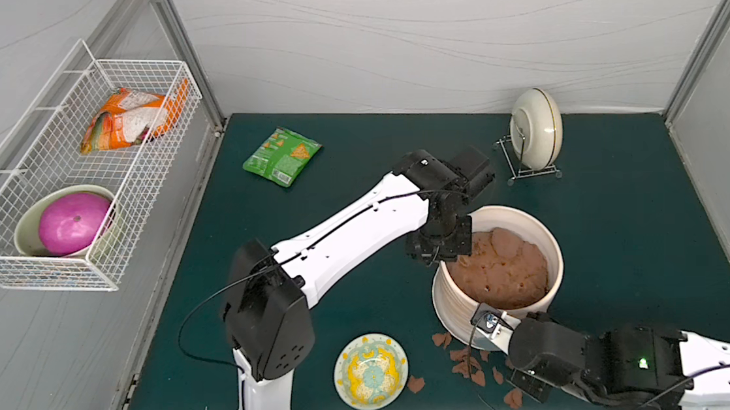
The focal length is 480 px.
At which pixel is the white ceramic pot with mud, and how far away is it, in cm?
(514, 264), 84.6 cm
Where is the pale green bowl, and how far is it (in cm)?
(27, 239), 58.4 cm
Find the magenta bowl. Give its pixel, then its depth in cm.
(68, 224), 57.9 cm
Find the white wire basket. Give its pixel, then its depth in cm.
(59, 204), 59.6 cm
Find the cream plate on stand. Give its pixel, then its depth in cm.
(536, 120), 98.9 cm
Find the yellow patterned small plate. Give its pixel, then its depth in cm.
(371, 370), 82.7 cm
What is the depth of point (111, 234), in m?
0.587
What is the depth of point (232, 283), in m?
0.496
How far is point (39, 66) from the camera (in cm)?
69.0
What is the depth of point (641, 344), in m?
0.501
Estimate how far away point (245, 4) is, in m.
1.020
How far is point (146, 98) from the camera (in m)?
0.787
